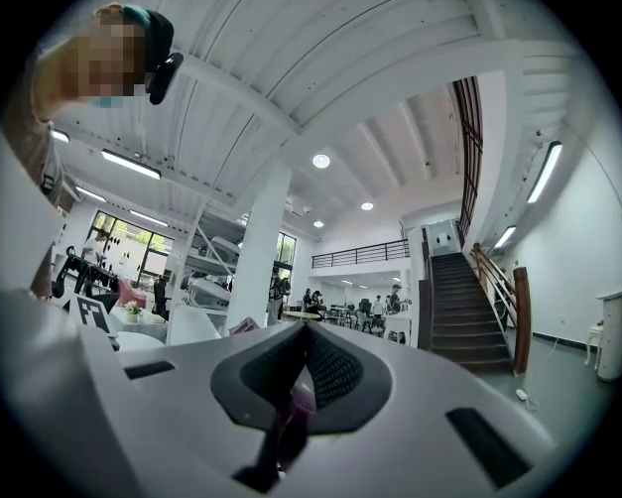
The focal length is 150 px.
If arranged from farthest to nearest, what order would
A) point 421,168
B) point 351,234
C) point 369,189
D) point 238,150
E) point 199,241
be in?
point 351,234, point 369,189, point 421,168, point 199,241, point 238,150

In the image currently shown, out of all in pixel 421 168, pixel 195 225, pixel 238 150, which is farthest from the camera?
pixel 421 168

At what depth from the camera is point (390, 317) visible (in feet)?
7.004

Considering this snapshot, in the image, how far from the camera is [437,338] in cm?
176.8

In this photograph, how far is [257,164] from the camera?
1.907 meters

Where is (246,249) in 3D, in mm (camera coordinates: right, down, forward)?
(-553, 4, 1223)

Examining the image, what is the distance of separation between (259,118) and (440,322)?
404.5 centimetres

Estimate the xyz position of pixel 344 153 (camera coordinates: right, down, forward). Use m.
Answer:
(1.292, -3.646, 5.080)

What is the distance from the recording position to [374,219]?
23.614 feet

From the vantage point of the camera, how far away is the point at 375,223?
279.79 inches

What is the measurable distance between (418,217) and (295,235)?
6.369 meters

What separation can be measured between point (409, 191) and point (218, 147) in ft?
24.958

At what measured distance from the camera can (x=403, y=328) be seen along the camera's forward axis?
192.5 cm

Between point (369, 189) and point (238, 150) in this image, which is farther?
point (369, 189)

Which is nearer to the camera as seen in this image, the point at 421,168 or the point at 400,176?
the point at 421,168

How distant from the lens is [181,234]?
15.038ft

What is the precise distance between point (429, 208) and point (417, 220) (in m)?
0.946

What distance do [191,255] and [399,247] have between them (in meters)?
7.076

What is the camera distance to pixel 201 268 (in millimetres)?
1744

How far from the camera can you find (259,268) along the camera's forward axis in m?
1.215

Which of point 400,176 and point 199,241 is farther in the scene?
point 400,176

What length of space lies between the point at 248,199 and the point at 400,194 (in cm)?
708.9

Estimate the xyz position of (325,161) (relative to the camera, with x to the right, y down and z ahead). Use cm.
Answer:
(46.8, -272.8, 425.7)
